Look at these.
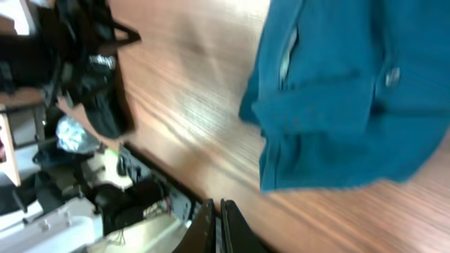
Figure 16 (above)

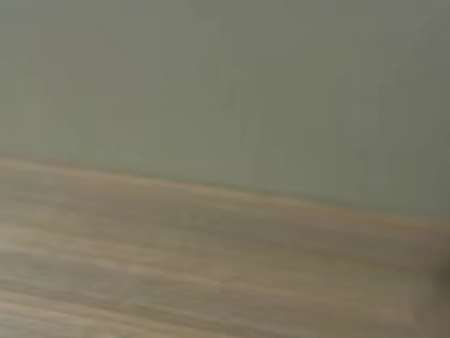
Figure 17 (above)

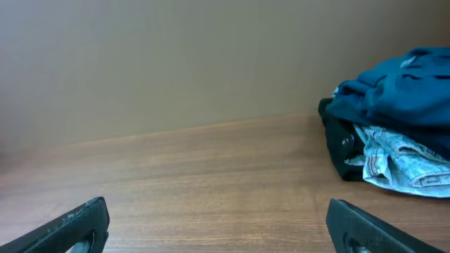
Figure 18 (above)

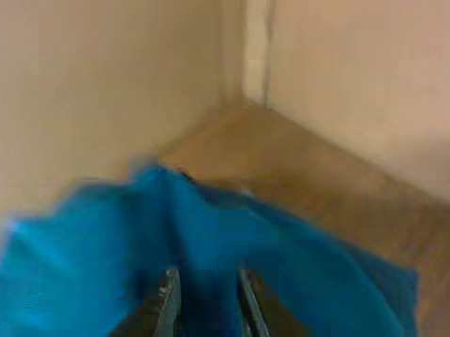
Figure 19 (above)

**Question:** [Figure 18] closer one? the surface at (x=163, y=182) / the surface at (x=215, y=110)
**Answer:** the surface at (x=163, y=182)

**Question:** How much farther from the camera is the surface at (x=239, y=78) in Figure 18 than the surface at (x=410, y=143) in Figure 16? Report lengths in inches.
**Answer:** 13.5 inches

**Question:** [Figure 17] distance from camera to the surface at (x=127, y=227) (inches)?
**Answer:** 21.8 inches

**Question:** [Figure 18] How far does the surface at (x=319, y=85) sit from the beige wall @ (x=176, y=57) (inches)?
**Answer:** 14.3 inches

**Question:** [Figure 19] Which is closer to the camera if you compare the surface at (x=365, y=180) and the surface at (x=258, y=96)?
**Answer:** the surface at (x=365, y=180)

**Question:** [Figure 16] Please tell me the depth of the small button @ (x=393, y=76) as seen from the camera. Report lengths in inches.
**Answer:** 9.0 inches

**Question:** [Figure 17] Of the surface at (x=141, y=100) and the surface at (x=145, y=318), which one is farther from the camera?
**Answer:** the surface at (x=141, y=100)

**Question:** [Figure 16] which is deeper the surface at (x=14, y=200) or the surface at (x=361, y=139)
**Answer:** the surface at (x=14, y=200)

